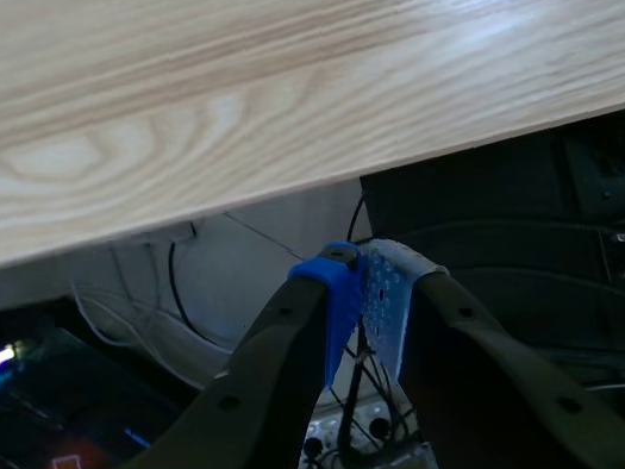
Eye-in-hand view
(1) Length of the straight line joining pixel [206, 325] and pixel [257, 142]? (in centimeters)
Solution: 84.3 cm
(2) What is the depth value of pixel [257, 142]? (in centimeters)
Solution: 15.3 cm
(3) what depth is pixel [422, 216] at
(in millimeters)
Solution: 374 mm
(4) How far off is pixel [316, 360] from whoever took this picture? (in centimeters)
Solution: 9.9 cm
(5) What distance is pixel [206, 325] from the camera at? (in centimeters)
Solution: 94.5 cm
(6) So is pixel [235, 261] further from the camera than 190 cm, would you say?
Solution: no
